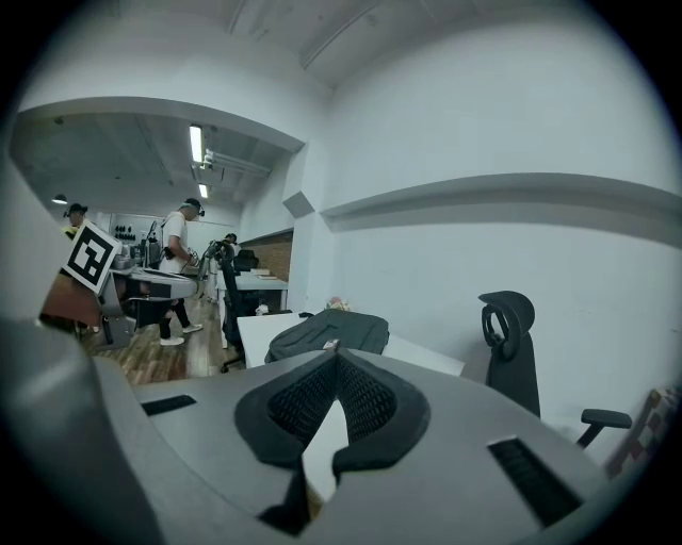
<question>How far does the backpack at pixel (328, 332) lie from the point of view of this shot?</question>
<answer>Close to 0.595 m.</answer>
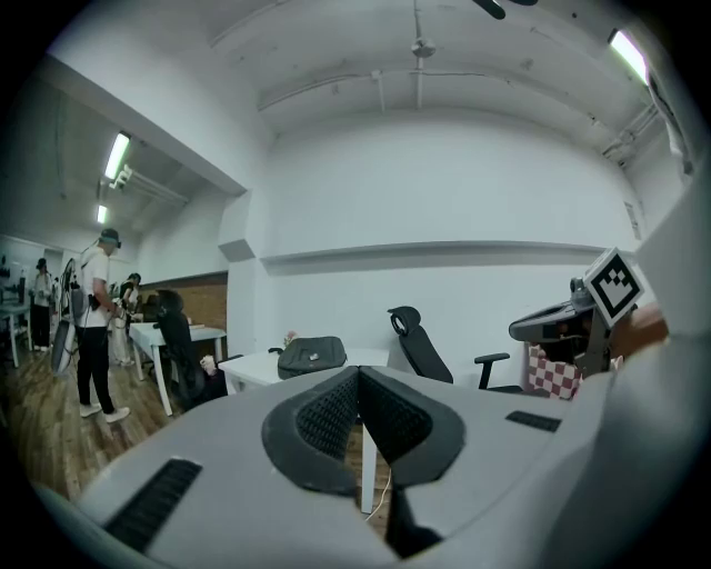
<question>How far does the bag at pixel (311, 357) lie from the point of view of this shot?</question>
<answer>Close to 0.784 m.</answer>
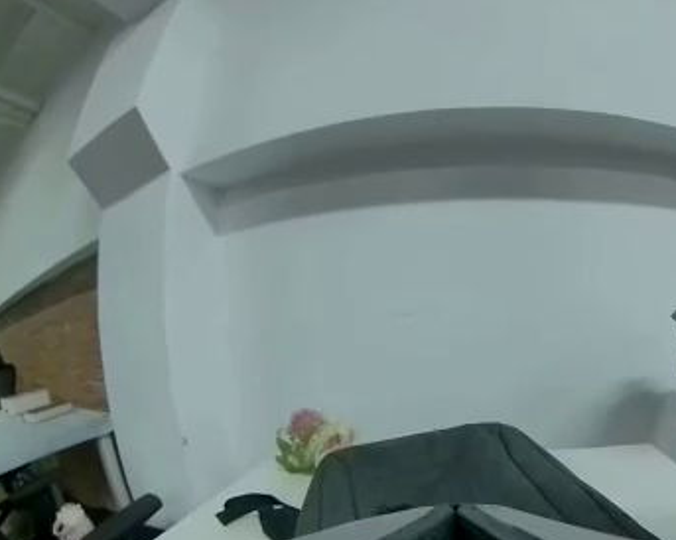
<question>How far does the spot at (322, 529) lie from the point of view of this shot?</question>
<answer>Close to 0.236 m.</answer>
